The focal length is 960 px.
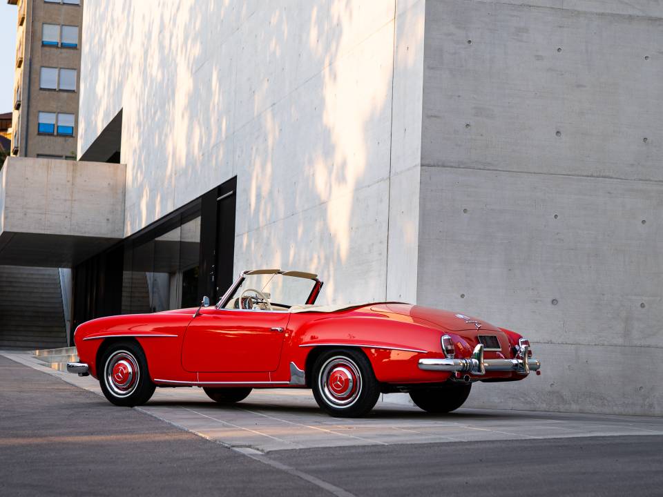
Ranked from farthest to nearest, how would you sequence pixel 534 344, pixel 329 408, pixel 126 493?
pixel 534 344 > pixel 329 408 > pixel 126 493

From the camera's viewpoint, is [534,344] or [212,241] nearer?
[534,344]

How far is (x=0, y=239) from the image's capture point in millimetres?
29031

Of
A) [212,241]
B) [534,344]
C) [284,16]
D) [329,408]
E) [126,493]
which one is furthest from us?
[212,241]

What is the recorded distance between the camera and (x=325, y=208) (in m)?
13.4

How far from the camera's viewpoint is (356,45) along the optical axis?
1283 centimetres

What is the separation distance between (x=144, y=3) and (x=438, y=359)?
72.3 feet

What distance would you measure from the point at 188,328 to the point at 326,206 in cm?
500

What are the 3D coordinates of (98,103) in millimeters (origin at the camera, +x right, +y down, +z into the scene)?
(-8222, -5128, 33812)

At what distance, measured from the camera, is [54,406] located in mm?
9266

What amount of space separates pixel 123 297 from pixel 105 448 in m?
24.8

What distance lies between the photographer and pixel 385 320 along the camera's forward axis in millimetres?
7699

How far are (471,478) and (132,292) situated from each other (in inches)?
961

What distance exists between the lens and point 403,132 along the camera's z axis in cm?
1130

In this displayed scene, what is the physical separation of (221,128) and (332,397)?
11.6 metres

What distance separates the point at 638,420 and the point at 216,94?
473 inches

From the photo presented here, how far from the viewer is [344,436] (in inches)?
257

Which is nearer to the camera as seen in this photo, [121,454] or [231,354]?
[121,454]

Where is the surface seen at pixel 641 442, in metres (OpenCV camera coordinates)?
(2.11, 1.32, 6.53)

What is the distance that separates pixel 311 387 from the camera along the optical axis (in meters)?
8.09

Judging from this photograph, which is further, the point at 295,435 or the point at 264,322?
the point at 264,322

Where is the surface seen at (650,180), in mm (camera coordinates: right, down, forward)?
(3756, -802, 11297)

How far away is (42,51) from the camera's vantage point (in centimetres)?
5691
